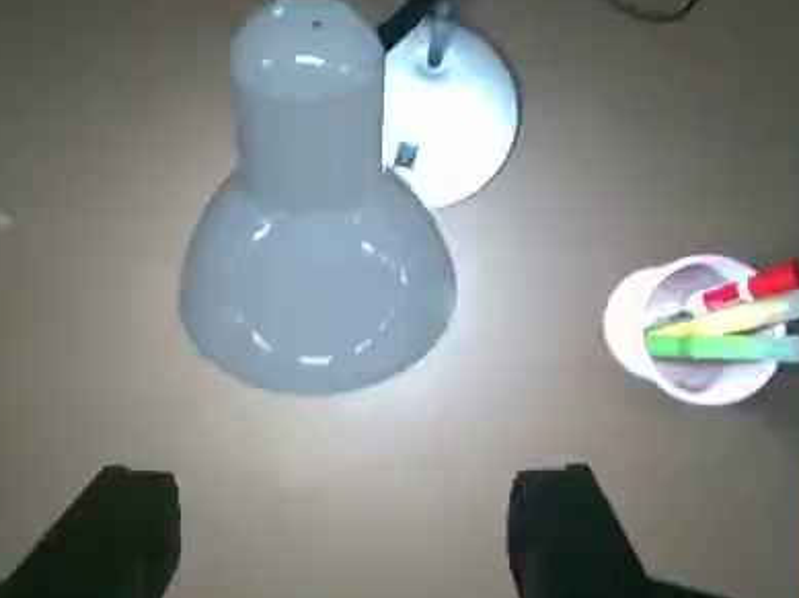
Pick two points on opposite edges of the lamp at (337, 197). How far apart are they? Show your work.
Physical span ≈ 12.8 cm
Opposite edges: (295, 392), (374, 32)
Span in the image = √((374 - 295)² + (392 - 32)²) = 369 px
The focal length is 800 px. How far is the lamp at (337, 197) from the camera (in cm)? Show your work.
Depth = focal length × physical span / span in the image = 800 × 12.8 / 369 = 27.8 cm
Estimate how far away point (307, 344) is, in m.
0.280
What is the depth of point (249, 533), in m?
0.563
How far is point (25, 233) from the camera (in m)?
0.585
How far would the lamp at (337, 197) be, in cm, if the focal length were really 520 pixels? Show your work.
Depth = focal length × physical span / span in the image = 520 × 12.8 / 369 = 18.0 cm
